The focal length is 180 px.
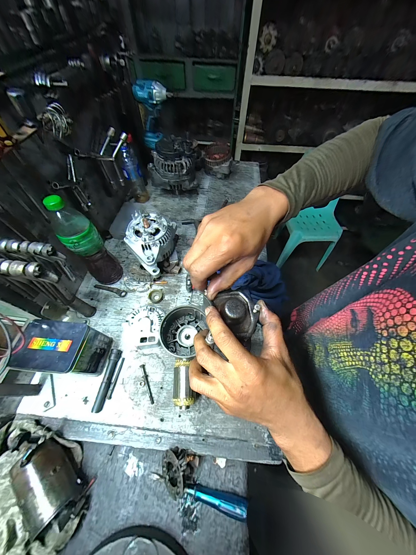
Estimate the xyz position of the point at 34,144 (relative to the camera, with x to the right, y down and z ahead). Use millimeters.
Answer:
(-362, -277, 383)

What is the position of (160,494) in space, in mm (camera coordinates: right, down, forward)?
(-95, 429, 365)

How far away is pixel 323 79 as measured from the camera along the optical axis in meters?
0.998

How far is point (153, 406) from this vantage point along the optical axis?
412mm

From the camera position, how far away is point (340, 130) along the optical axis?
133.7 cm

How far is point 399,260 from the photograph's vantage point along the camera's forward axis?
0.762ft

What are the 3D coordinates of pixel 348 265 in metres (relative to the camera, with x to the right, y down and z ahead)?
(1.334, -0.114, 1.752)

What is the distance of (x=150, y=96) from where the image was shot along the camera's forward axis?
68.6cm

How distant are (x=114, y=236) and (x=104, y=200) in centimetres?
12.6

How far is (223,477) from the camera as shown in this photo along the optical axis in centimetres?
37.9

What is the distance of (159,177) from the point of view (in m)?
0.696

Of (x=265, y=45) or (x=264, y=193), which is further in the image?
(x=265, y=45)

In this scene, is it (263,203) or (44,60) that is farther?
(44,60)

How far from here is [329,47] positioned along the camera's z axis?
3.104 ft

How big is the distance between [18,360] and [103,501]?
1.046 feet

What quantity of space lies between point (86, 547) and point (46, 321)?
0.412 meters

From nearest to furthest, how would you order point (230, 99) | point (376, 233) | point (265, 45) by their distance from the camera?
point (265, 45) → point (230, 99) → point (376, 233)

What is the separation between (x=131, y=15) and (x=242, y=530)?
6.961 ft

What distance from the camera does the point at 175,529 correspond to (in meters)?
0.339

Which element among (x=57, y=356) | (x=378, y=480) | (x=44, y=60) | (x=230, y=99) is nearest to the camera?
(x=378, y=480)

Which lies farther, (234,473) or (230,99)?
(230,99)

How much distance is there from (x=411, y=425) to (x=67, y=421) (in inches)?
22.48

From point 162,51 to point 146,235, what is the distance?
5.533 feet
